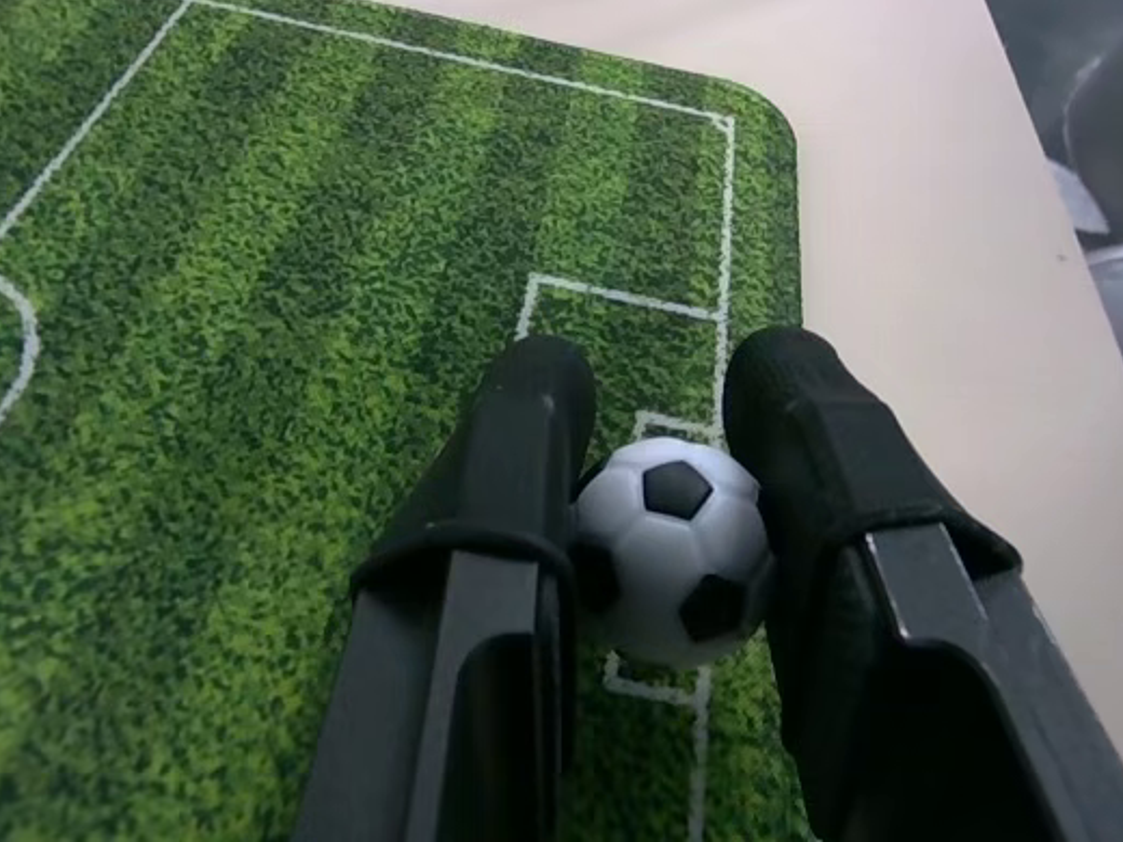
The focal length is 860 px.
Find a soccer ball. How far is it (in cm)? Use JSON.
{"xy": [668, 551], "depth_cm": 7.8}
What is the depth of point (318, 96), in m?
0.153
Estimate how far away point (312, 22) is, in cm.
16.4
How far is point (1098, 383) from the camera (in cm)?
14.1
